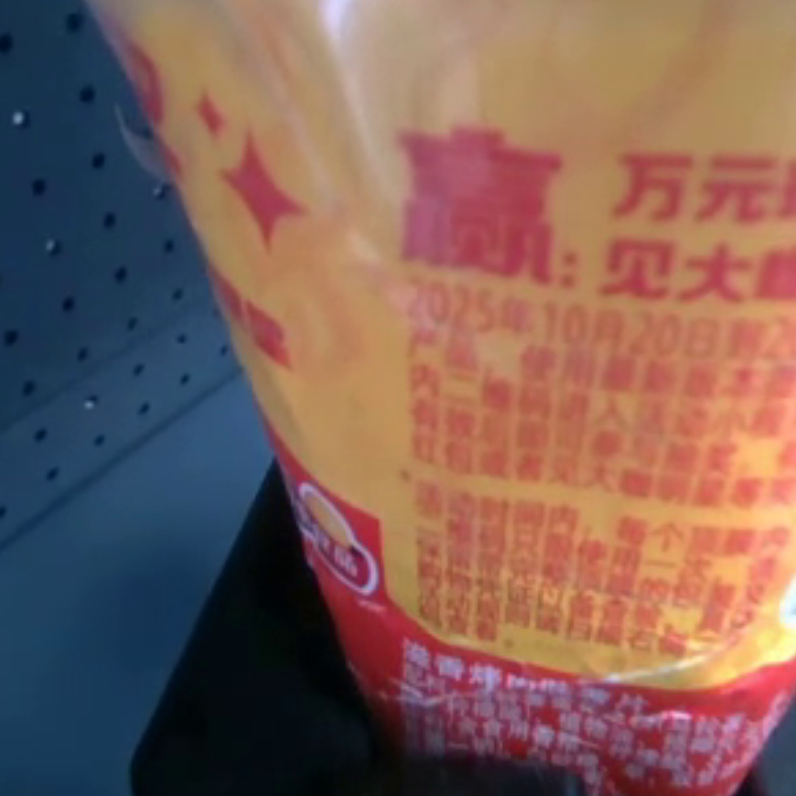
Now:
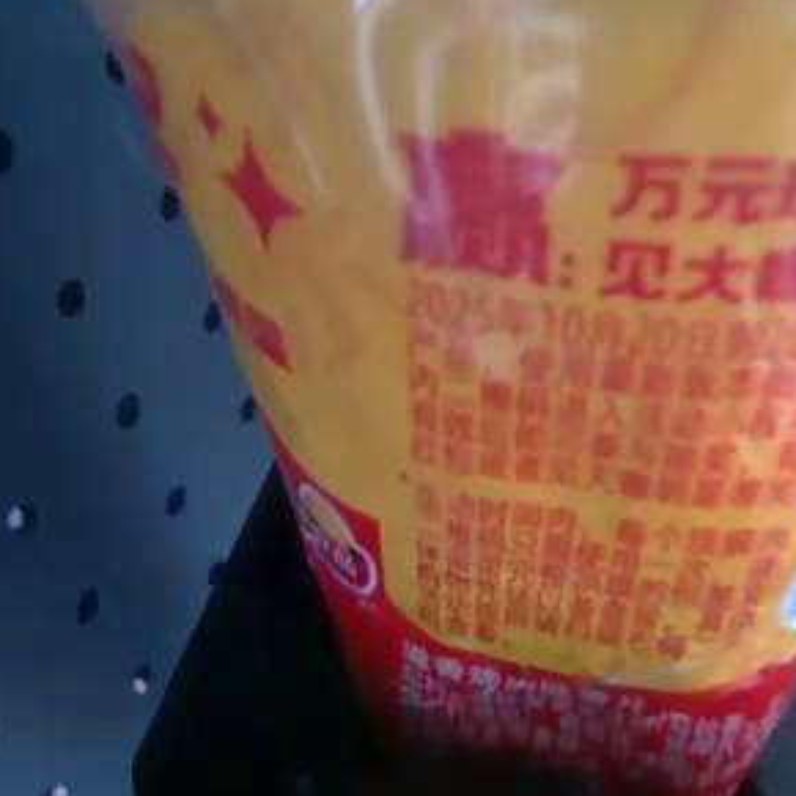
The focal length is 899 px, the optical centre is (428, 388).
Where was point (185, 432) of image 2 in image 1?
[124, 188]
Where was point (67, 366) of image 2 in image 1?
[77, 127]
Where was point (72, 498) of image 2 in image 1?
[62, 190]
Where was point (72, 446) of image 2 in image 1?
[69, 165]
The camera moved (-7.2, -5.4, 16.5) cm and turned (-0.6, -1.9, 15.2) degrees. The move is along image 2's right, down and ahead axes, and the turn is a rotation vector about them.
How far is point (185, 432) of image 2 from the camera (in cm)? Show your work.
Match in image 1: (124, 188)
Lens distortion: small
Corrected for the turn = (124, 188) rotated by (0.6, 1.9, -15.2) degrees = (114, 263)
Shift in y = 263 - 432 = -169 px
Pixels from centre = 263 - 388 = -125 px
Depth = (focal length * move down - pixels from centre * move ahead) / shift = (899 * (-5.4) - (-125) * 16.5) / (-169) = (-4854.6 - (-2062.5)) / (-169) = -2792.1 / (-169) = 16.5 cm
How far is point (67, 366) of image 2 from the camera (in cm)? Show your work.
Match in image 1: (77, 127)
Lens distortion: small
Corrected for the turn = (77, 127) rotated by (0.6, 1.9, -15.2) degrees = (53, 217)
Shift in y = 217 - 366 = -149 px
Pixels from centre = 217 - 388 = -171 px
Depth = (focal length * move down - pixels from centre * move ahead) / shift = (899 * (-5.4) - (-171) * 16.5) / (-149) = (-4854.6 - (-2821.5)) / (-149) = -2033.1 / (-149) = 13.6 cm
